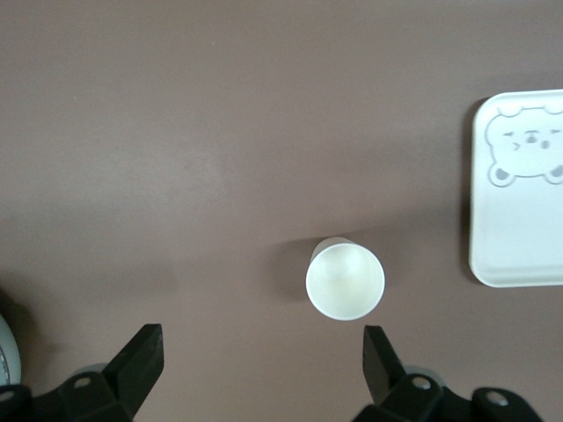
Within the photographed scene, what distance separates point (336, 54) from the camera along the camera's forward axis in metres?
0.380

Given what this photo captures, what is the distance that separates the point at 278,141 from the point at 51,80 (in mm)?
274

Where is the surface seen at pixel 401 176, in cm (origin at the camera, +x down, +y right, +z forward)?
(-4.5, 13.7, 39.7)

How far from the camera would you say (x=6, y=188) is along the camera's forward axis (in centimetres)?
41.5

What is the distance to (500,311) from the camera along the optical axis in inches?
16.38

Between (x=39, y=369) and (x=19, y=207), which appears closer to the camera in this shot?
(x=19, y=207)

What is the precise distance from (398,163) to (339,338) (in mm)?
227

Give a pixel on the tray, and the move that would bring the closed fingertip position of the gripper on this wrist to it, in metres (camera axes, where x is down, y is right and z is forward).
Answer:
[520, 220], offset (-0.056, 0.287, 0.233)

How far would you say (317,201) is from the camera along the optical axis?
1.328 ft

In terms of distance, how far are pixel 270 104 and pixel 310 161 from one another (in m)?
0.079

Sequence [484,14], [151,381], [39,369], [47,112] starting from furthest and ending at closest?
[39,369] > [47,112] > [484,14] > [151,381]

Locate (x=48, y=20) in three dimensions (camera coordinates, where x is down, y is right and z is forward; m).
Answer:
(-0.221, -0.267, 0.385)

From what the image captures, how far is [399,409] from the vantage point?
9.0 cm

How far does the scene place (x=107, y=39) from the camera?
1.265 feet

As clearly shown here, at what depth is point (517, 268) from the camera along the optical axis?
40.5cm

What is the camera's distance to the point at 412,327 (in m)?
0.423

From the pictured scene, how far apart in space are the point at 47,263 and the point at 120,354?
15.29 inches

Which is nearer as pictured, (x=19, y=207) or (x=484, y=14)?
(x=484, y=14)
